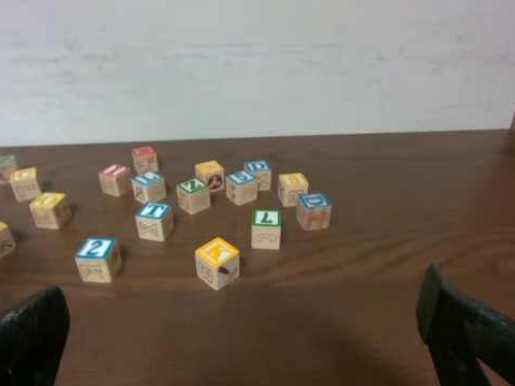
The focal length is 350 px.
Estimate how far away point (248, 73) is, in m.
0.567
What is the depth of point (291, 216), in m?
0.412
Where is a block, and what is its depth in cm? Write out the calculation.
Location: (218, 253)
Edges: (206, 243), (230, 281)
Span in the image = sqrt((230 - 206)^2 + (281 - 243)^2) = 45 px
Physical span ≈ 4.1 cm
Distance = focal length * physical span / span in the image = 350 * 4.1 / 45 = 31.9 cm
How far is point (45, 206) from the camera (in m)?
0.384
